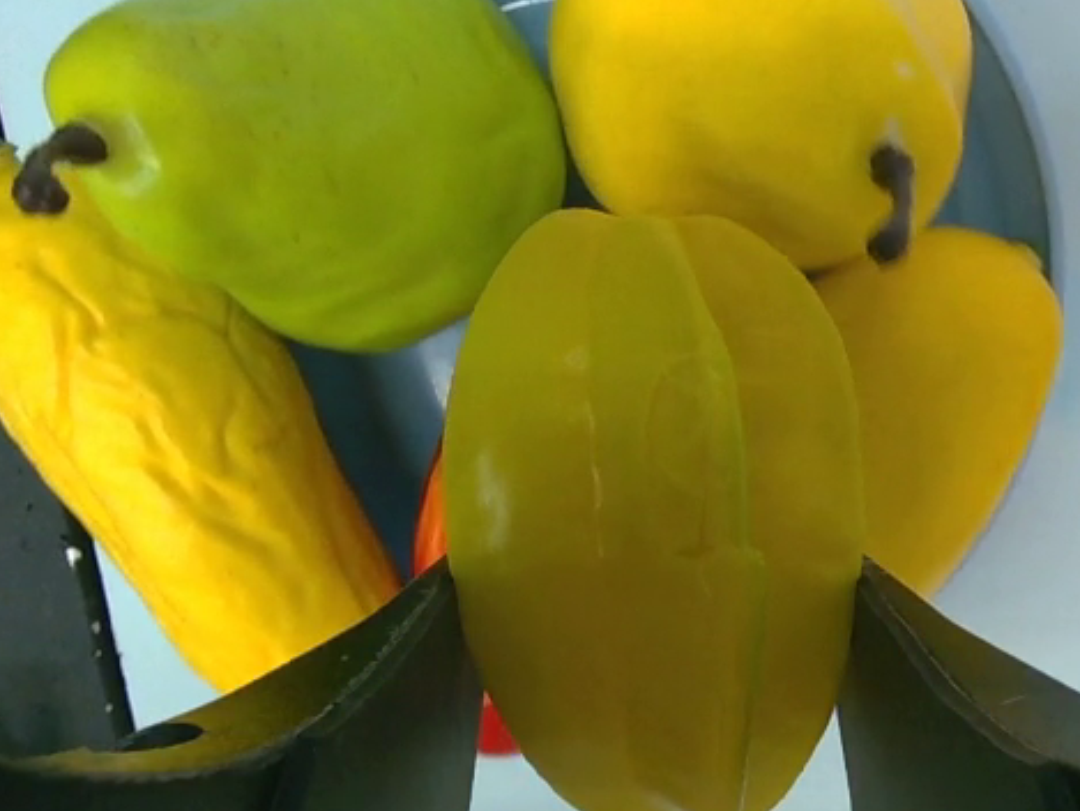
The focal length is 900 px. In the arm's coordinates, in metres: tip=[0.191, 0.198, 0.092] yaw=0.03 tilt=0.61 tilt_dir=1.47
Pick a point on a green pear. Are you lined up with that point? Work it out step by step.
Green pear: pixel (314, 125)
Where the gripper would land if lowered straight down: (661, 566)
Error right in the image ~ -0.049 m
Error up in the image ~ 0.068 m
Image right, in the arm's axes = (cos(yaw), sin(yaw)) = (cos(0.03), sin(0.03)) = (1.000, 0.030)
Image up, in the arm's axes = (-sin(yaw), cos(yaw)) = (-0.030, 1.000)
Move = error right * image right + error up * image up = -0.049 * (1.000, 0.030) + 0.068 * (-0.030, 1.000) = (-0.051, 0.067) m
Target = tip + move = (0.191, 0.198) + (-0.051, 0.067) = (0.140, 0.265) m
Distance to move = sqrt((-0.051)**2 + 0.067**2) = 0.084 m
Lined up (within 0.02 m)? 0.084 >= 0.02, so no
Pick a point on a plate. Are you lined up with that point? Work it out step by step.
Plate: pixel (1000, 171)
Where the gripper would land if lowered straight down: (661, 566)
Error right in the image ~ 0.086 m
Error up in the image ~ 0.064 m
Image right, in the arm's axes = (cos(yaw), sin(yaw)) = (cos(0.03), sin(0.03)) = (1.000, 0.030)
Image up, in the arm's axes = (-sin(yaw), cos(yaw)) = (-0.030, 1.000)
Move = error right * image right + error up * image up = 0.086 * (1.000, 0.030) + 0.064 * (-0.030, 1.000) = (0.084, 0.067) m
Target = tip + move = (0.191, 0.198) + (0.084, 0.067) = (0.275, 0.265) m
Distance to move = sqrt(0.084**2 + 0.067**2) = 0.107 m
Lined up (within 0.02 m)? 0.107 >= 0.02, so no
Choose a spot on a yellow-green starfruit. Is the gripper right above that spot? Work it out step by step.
Yellow-green starfruit: pixel (659, 528)
Where the gripper would land if lowered straight down: (661, 566)
Error right in the image ~ -0.003 m
Error up in the image ~ 0.020 m
Image right, in the arm's axes = (cos(yaw), sin(yaw)) = (cos(0.03), sin(0.03)) = (1.000, 0.030)
Image up, in the arm's axes = (-sin(yaw), cos(yaw)) = (-0.030, 1.000)
Move = error right * image right + error up * image up = -0.003 * (1.000, 0.030) + 0.020 * (-0.030, 1.000) = (-0.004, 0.020) m
Target = tip + move = (0.191, 0.198) + (-0.004, 0.020) = (0.187, 0.218) m
Distance to move = sqrt((-0.004)**2 + 0.020**2) = 0.02040 m
Lined up (within 0.02 m)? 0.02040 >= 0.02, so no
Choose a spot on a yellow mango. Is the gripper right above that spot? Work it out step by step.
Yellow mango: pixel (959, 390)
Where the gripper would land if lowered straight down: (661, 566)
Error right in the image ~ 0.060 m
Error up in the image ~ 0.023 m
Image right, in the arm's axes = (cos(yaw), sin(yaw)) = (cos(0.03), sin(0.03)) = (1.000, 0.030)
Image up, in the arm's axes = (-sin(yaw), cos(yaw)) = (-0.030, 1.000)
Move = error right * image right + error up * image up = 0.060 * (1.000, 0.030) + 0.023 * (-0.030, 1.000) = (0.059, 0.025) m
Target = tip + move = (0.191, 0.198) + (0.059, 0.025) = (0.250, 0.223) m
Distance to move = sqrt(0.059**2 + 0.025**2) = 0.064 m
Lined up (within 0.02 m)? 0.064 >= 0.02, so no
